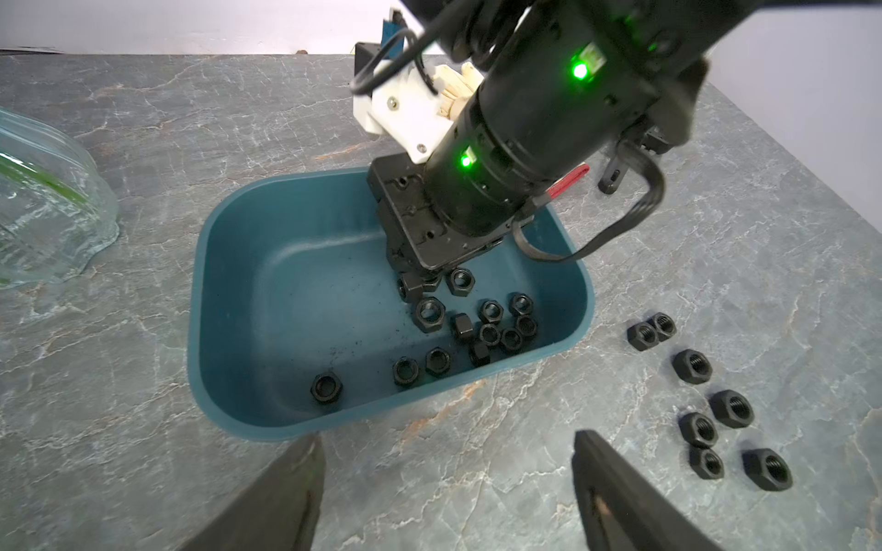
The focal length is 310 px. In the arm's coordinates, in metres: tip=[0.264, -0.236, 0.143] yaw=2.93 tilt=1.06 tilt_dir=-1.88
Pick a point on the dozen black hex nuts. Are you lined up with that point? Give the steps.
Dozen black hex nuts: at (489, 328)
Where the gripper would land if lowered vertically: (412, 468)
Error right in the image ≈ 0.056 m
Error up in the image ≈ 0.091 m
Image right, in the arm's axes = (cos(yaw), sin(yaw)) = (cos(2.93), sin(2.93)) = (-0.978, 0.210)
Image up, in the arm's axes = (-sin(yaw), cos(yaw)) = (-0.210, -0.978)
Move = error right × image right + error up × image up = 0.056 × (-0.978, 0.210) + 0.091 × (-0.210, -0.978) = (-0.074, -0.077) m
Goal = tip + move = (0.264, -0.236) + (-0.074, -0.077) = (0.190, -0.313) m
Distance to move = √((-0.074)² + (-0.077)²) = 0.107 m
Lined up (within 0.02 m)? 0.107 ≥ 0.02, so no
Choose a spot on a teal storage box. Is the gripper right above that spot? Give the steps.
Teal storage box: at (296, 296)
Where the gripper would land if lowered vertically: (412, 468)
Error right in the image ≈ -0.099 m
Error up in the image ≈ 0.110 m
Image right, in the arm's axes = (cos(yaw), sin(yaw)) = (cos(2.93), sin(2.93)) = (-0.978, 0.210)
Image up, in the arm's axes = (-sin(yaw), cos(yaw)) = (-0.210, -0.978)
Move = error right × image right + error up × image up = -0.099 × (-0.978, 0.210) + 0.110 × (-0.210, -0.978) = (0.074, -0.128) m
Goal = tip + move = (0.264, -0.236) + (0.074, -0.128) = (0.338, -0.364) m
Distance to move = √(0.074² + (-0.128)²) = 0.148 m
Lined up (within 0.02 m)? 0.148 ≥ 0.02, so no
